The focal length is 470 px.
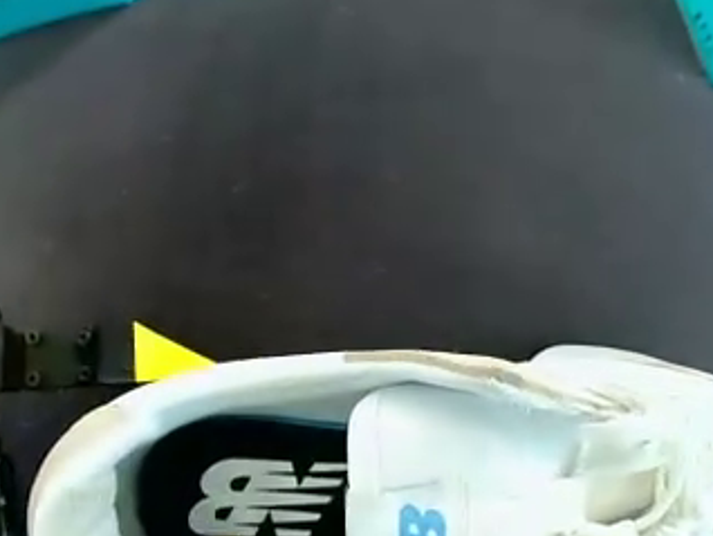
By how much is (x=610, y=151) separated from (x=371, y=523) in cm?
24.6

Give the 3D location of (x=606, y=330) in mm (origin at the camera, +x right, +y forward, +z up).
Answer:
(126, 214, -27)

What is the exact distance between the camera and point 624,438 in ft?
0.370

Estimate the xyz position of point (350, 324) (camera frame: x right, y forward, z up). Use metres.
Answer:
(-0.002, 0.208, -0.025)

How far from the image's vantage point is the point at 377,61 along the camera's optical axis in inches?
9.79

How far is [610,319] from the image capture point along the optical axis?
0.216m

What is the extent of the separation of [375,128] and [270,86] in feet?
0.205

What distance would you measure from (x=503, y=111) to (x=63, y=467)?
9.96 inches

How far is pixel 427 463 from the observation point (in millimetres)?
102

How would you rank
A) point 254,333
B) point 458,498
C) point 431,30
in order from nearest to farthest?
point 458,498 → point 254,333 → point 431,30

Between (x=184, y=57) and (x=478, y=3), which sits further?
(x=478, y=3)

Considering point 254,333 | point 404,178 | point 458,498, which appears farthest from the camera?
point 404,178

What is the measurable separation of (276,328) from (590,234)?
0.543ft

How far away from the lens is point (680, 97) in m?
0.265

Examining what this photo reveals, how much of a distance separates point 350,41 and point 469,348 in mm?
183

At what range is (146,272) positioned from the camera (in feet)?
0.690

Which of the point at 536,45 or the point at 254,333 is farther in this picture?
the point at 536,45

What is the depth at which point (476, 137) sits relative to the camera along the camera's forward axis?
0.239m

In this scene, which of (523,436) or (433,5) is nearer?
(523,436)

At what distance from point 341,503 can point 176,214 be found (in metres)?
0.153

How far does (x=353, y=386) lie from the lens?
11.3 cm

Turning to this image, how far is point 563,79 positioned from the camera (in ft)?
0.841

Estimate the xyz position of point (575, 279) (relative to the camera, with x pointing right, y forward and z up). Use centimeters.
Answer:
(10.9, 22.1, -0.2)
